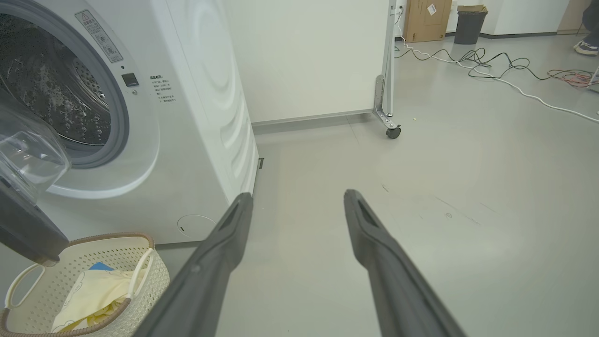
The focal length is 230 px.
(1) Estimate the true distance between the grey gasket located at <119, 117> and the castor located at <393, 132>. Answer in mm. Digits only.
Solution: 943
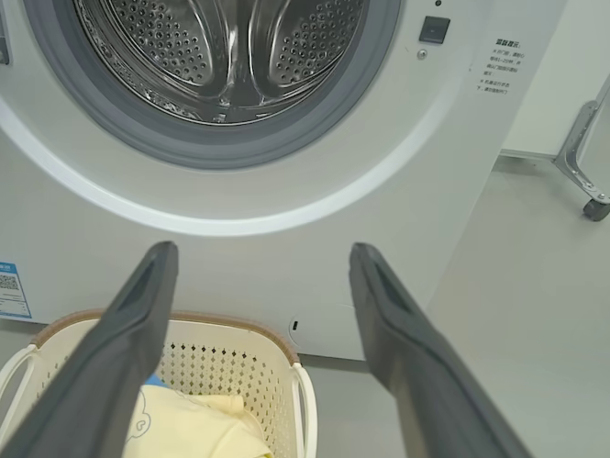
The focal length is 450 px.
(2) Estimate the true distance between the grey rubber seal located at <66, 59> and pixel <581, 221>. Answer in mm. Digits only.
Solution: 1131
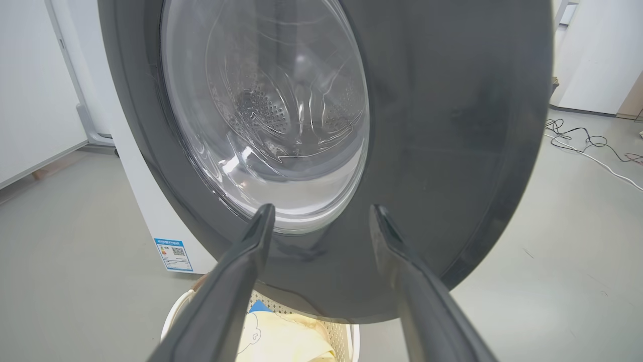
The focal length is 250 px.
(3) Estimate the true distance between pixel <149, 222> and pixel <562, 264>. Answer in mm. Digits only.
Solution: 1123
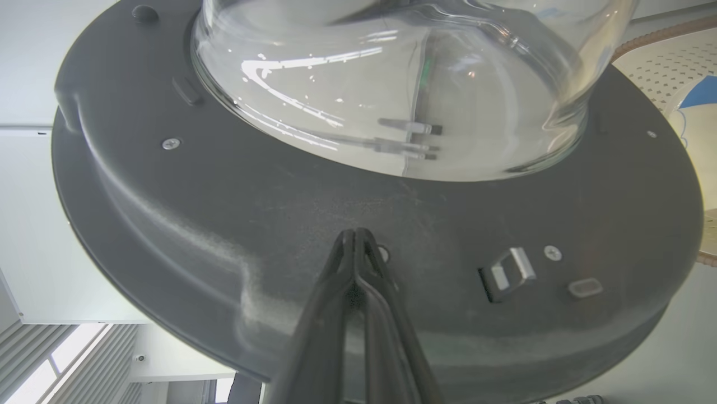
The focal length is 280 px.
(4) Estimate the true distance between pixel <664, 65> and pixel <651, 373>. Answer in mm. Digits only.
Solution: 439
